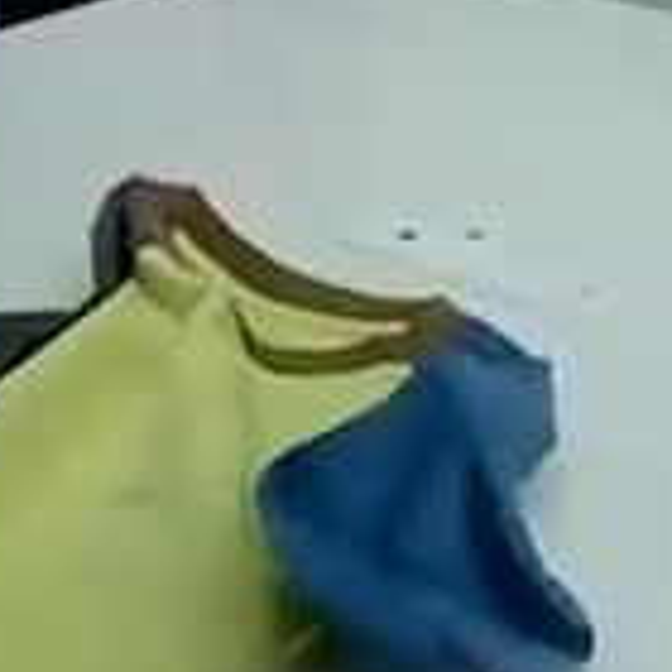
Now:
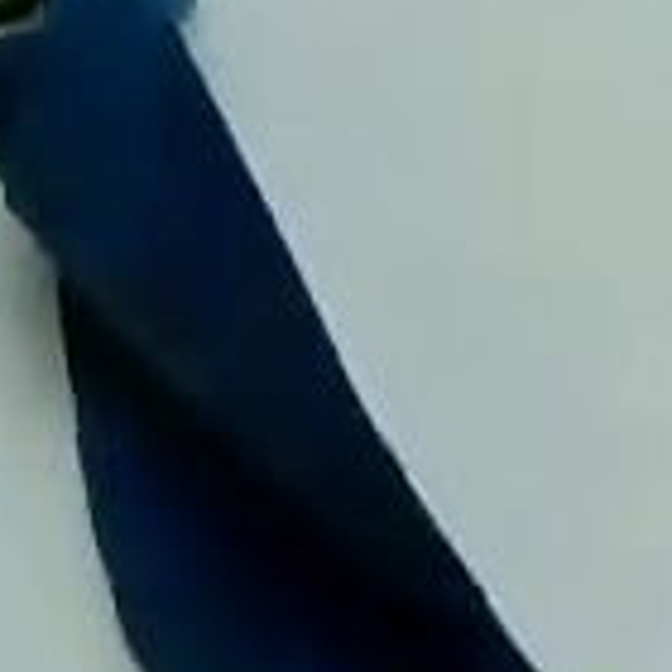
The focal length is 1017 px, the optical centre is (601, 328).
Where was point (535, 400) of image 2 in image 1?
out of view
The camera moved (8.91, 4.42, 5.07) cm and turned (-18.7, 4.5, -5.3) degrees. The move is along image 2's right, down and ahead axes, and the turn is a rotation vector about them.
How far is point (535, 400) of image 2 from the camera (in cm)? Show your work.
In image 1: out of view, so can't triangulate
Depth by eye: about 22.0 cm
